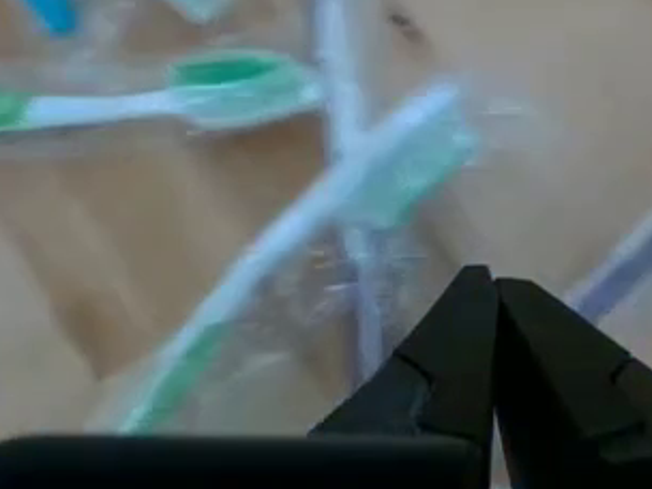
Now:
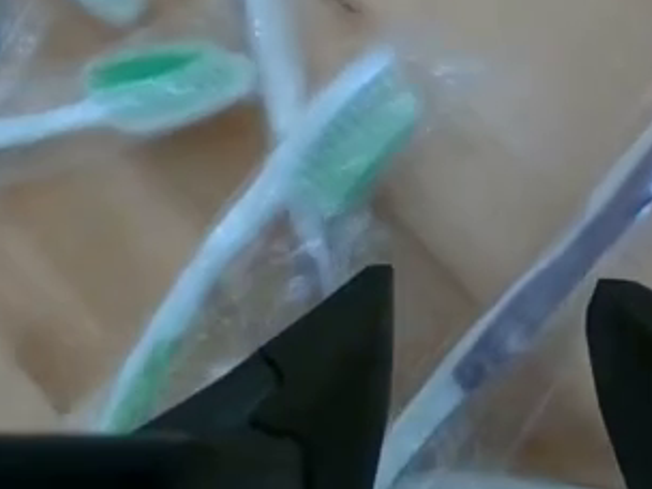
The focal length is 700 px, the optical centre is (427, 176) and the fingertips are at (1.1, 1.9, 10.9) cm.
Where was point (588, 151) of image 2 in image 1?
[620, 199]
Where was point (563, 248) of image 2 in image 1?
[592, 287]
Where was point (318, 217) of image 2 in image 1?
[367, 231]
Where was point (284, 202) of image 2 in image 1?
[337, 213]
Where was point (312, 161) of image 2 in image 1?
[370, 179]
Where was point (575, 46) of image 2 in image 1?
[620, 100]
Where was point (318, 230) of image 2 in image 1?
[366, 243]
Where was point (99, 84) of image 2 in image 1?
[182, 81]
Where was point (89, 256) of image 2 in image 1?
[144, 236]
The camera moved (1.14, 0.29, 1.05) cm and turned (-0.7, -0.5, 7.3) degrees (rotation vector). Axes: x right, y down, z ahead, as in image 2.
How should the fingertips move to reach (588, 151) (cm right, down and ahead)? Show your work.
Match in image 1: (620, 199)
Lens distortion: small
Corrected for the turn = (620, 199) rotated by (0.7, 0.5, -7.3) degrees = (627, 165)
Shift in x = 627 - 588 = 39 px
Pixels from centre = 627 - 427 = 200 px
Depth = (focal length * move right - pixels from centre * move ahead) / shift = (700 * 1.14 - 200 * 1.05) / 39 = (798 - 210) / 39 = 588 / 39 = 15.1 cm
Right of the camera = (x - centre x) * depth / focal length = (588 - 427) * 15.1 / 700 = 3.5 cm
Down from the camera = (y - centre y) * depth / focal length = (151 - 176) * 15.1 / 700 = -0.5 cm
From the fingertips = (right, down, depth) - fingertips = (3.5, -0.5, 15.1) - (1.1, 1.9, 10.9) = (2.4, -2.4, 4.2) cm
Would closing now pinch that exact spot? no
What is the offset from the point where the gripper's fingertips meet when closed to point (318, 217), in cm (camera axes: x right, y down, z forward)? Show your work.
Match in image 1: (367, 231)
Lens distortion: small
Corrected for the turn = (367, 231) rotated by (0.7, 0.5, -7.3) degrees = (380, 229)
Shift in x = 380 - 318 = 62 px
Pixels from centre = 380 - 427 = -47 px
Depth = (focal length * move right - pixels from centre * move ahead) / shift = (700 * 1.14 - (-47) * 1.05) / 62 = (798 - (-49.35)) / 62 = 847.35 / 62 = 13.7 cm
Right of the camera = (x - centre x) * depth / focal length = (318 - 427) * 13.7 / 700 = -2.1 cm
Down from the camera = (y - centre y) * depth / focal length = (217 - 176) * 13.7 / 700 = 0.8 cm
From the fingertips = (right, down, depth) - fingertips = (-2.1, 0.8, 13.7) - (1.1, 1.9, 10.9) = (-3.2, -1.1, 2.8) cm
Would closing now pinch that exact spot? no
